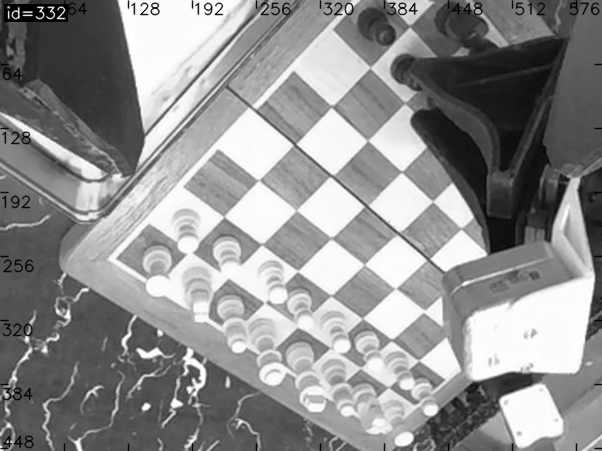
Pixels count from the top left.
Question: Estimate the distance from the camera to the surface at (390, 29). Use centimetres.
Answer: Approximately 36.4 centimetres

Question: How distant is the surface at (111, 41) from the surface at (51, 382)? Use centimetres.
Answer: Approximately 40.5 centimetres

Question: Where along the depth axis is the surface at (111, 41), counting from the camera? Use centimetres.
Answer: Approximately 12.9 centimetres

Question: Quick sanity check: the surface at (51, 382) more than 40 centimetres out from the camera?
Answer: Yes

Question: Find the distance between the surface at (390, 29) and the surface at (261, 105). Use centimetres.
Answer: Approximately 7.9 centimetres

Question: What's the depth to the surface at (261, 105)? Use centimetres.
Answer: Approximately 39.6 centimetres

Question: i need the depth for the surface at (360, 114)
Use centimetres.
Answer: Approximately 41.0 centimetres

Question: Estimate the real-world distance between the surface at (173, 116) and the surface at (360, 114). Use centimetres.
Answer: Approximately 10.2 centimetres

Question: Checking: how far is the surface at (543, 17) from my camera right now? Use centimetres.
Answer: Approximately 43.3 centimetres

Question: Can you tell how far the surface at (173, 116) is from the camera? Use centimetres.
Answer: Approximately 39.1 centimetres

